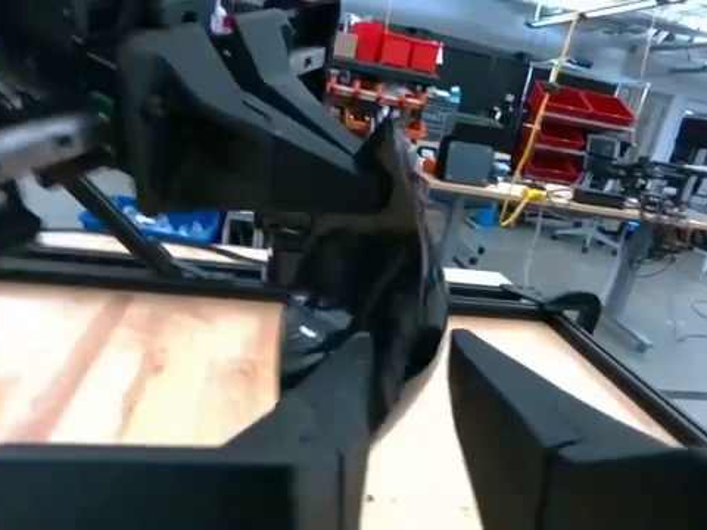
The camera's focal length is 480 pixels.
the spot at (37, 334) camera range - 0.447 meters
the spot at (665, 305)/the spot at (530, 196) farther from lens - The spot at (665, 305)
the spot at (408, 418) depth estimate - 0.418 meters
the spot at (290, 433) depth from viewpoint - 0.061 meters
